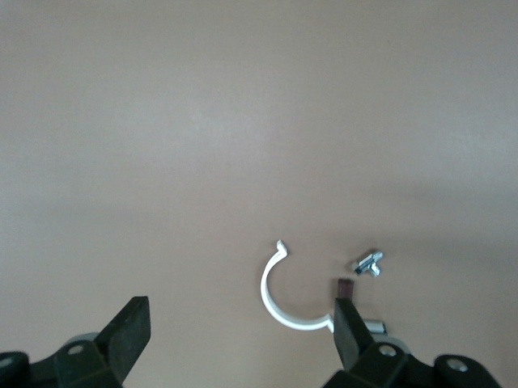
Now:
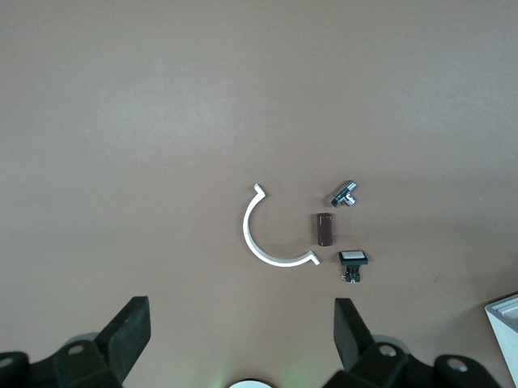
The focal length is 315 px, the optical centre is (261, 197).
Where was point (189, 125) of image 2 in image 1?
[218, 175]
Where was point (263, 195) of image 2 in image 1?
[285, 253]
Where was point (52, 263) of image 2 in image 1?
[70, 290]
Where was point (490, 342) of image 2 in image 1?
out of view
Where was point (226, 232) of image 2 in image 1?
[243, 284]
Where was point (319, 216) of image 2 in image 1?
[340, 281]
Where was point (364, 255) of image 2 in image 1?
[384, 327]
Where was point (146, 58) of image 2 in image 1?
[183, 106]
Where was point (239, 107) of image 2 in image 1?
[270, 163]
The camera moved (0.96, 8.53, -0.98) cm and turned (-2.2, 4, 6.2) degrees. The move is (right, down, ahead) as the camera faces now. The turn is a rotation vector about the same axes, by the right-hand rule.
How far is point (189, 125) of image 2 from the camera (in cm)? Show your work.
Same point in image 1: (218, 175)
Lens distortion: small
Without the rotation = (218, 175) rotated by (2.2, -4, -6.2) degrees = (192, 169)
Disparity in y = 169 - 125 = 44 px
Pixels from centre = 169 - 197 = -28 px
Depth = (focal length * move down - pixels from centre * move ahead) / disparity = (315 * 8.53 - (-28) * (-0.98)) / 44 = (2686.95 - 27.44) / 44 = 2659.51 / 44 = 60.4 cm
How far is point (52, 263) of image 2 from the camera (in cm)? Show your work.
Same point in image 1: (70, 290)
Lens distortion: small
Without the rotation = (70, 290) rotated by (2.2, -4, -6.2) degrees = (52, 303)
Disparity in y = 303 - 263 = 40 px
Pixels from centre = 303 - 197 = 106 px
Depth = (focal length * move down - pixels from centre * move ahead) / disparity = (315 * 8.53 - 106 * (-0.98)) / 40 = (2686.95 - (-103.88)) / 40 = 2790.83 / 40 = 69.8 cm
